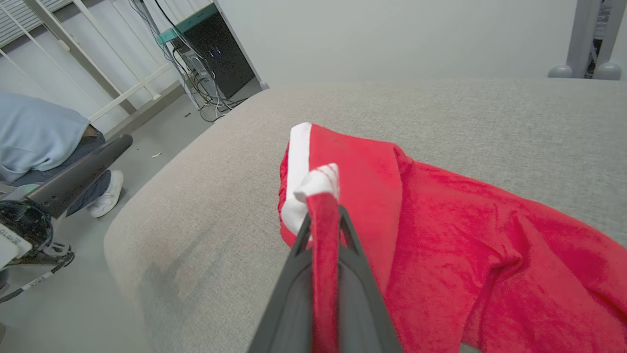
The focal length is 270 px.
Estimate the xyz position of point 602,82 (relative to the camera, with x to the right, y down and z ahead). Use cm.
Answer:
(30.3, -9.9, 26.2)

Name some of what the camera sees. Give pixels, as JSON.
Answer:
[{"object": "garment", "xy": [323, 190]}, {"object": "seated person", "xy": [24, 137]}]

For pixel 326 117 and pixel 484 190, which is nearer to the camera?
pixel 484 190

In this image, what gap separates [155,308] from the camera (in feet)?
0.958

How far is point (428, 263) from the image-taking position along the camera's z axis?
16.7 cm

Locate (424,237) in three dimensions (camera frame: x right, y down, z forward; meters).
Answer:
(0.076, 0.042, 0.180)

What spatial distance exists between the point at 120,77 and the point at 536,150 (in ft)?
9.393

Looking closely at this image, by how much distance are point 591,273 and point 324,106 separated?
0.385m

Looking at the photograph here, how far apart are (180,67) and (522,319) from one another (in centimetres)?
203.8

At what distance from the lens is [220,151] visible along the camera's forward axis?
479 mm

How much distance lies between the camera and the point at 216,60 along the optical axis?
1671 mm

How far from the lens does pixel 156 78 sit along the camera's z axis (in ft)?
7.879

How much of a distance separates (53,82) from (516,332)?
113.89 inches

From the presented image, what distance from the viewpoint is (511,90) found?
0.996 feet

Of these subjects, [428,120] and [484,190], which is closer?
[484,190]

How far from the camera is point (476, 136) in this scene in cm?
26.1

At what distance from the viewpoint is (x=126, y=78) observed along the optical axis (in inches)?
91.42
